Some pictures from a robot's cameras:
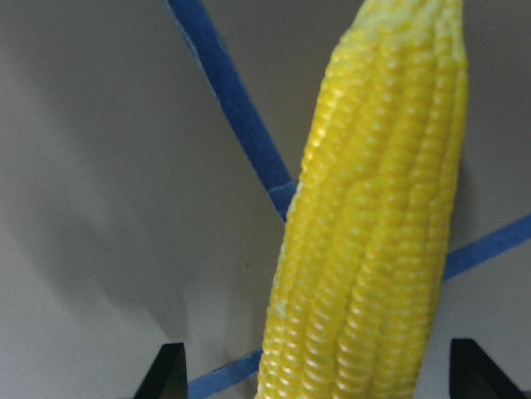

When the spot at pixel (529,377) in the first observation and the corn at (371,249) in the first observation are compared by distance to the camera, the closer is the corn at (371,249) in the first observation.
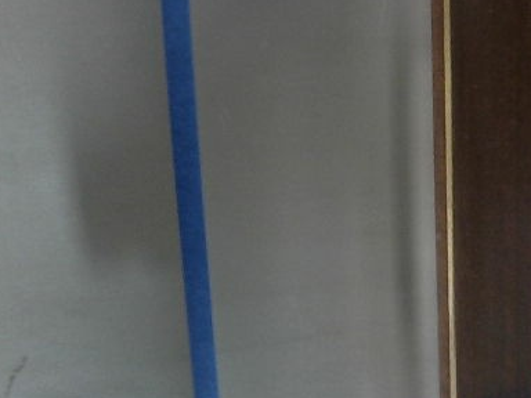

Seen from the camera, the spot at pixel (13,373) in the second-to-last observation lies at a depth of 167 millimeters.
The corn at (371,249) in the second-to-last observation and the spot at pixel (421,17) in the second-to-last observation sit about 60 millimeters from each other.
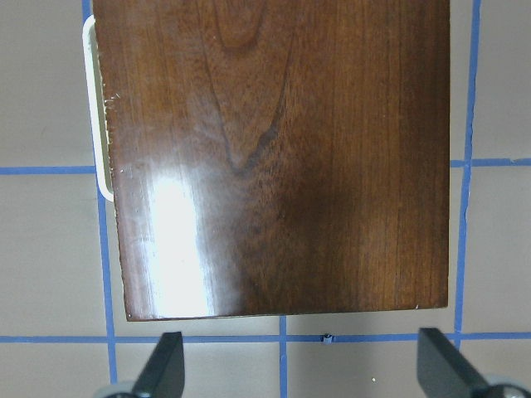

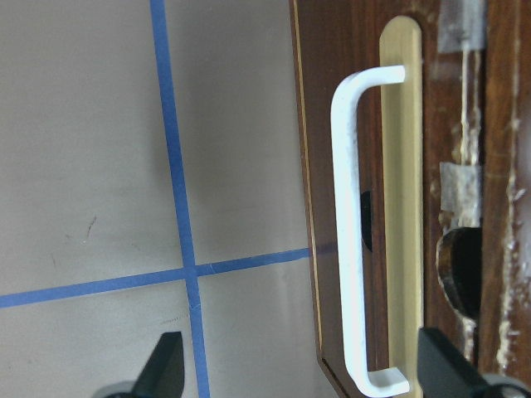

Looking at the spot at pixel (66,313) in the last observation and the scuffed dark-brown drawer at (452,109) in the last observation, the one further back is the spot at pixel (66,313) in the last observation.
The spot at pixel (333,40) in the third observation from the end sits 255 millimeters from the camera.
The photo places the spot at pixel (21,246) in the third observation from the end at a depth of 245 millimeters.
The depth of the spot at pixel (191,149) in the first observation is 146 millimeters.
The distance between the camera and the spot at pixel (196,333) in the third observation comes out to 538 millimeters.
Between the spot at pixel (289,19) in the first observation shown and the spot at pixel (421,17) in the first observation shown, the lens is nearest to the spot at pixel (421,17) in the first observation shown.
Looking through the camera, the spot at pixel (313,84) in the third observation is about 286 millimeters away.
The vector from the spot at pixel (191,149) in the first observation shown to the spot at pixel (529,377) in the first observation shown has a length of 170 millimeters.
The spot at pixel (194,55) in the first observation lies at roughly 137 millimeters from the camera.
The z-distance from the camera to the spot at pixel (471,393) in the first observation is 128 millimeters.
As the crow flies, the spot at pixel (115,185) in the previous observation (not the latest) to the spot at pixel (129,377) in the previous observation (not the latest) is 375 millimeters.
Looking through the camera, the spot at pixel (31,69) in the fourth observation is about 270 millimeters away.
